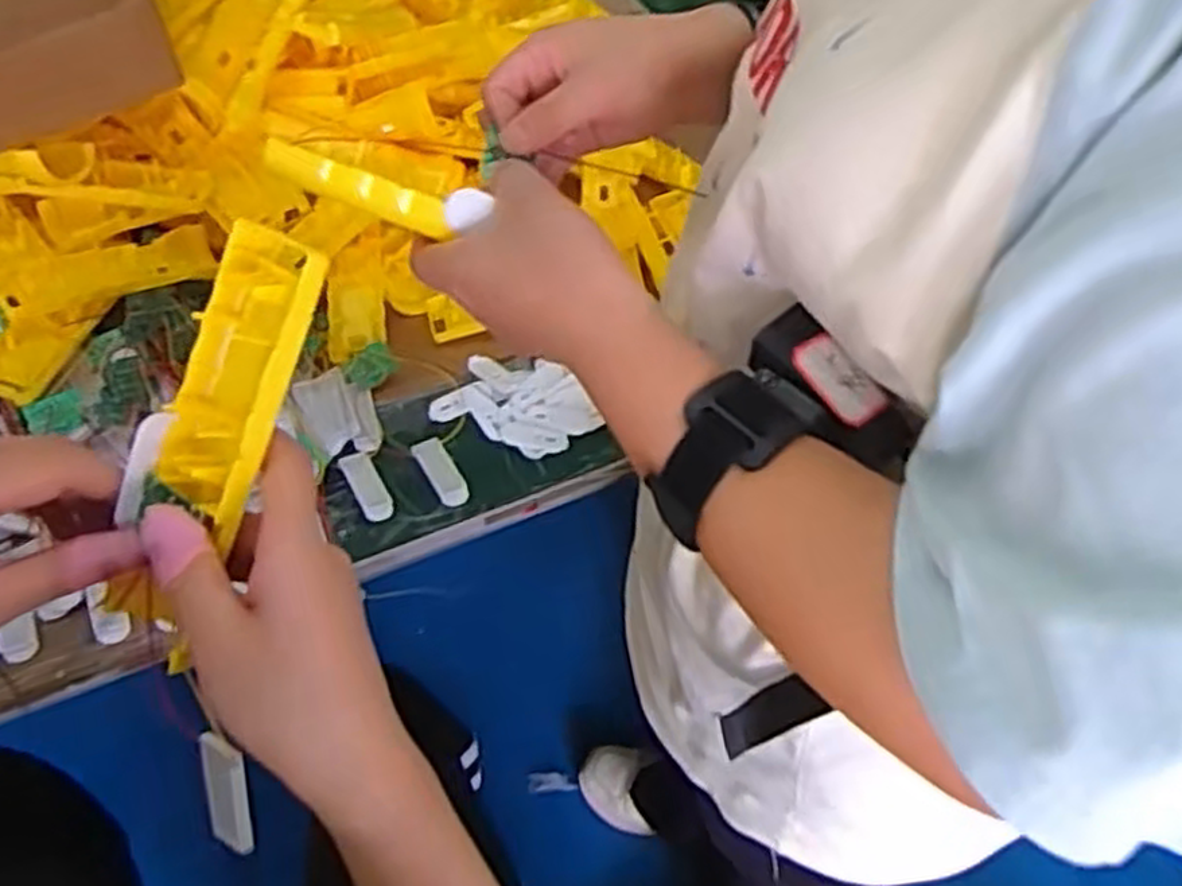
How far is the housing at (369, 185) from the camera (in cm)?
40.2
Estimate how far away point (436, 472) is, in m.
0.693
